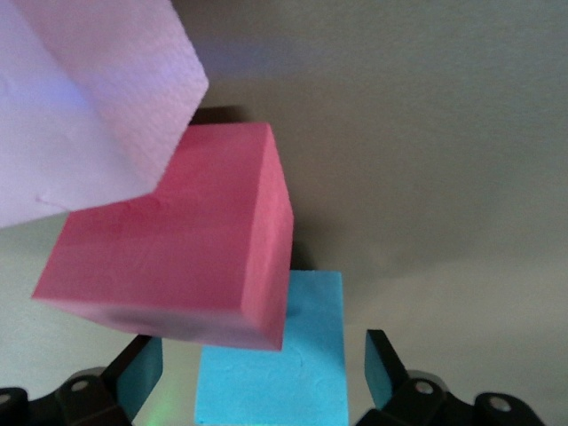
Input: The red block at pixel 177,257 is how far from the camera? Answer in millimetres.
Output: It's 85 mm away.
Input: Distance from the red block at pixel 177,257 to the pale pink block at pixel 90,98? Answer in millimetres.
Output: That's roughly 41 mm.
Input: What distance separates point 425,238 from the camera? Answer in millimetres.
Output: Maybe 169 mm.
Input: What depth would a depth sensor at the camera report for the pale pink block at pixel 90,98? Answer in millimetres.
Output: Looks like 61 mm.
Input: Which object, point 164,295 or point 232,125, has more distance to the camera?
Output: Farther: point 232,125
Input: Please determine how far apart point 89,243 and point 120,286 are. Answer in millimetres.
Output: About 16 mm apart.
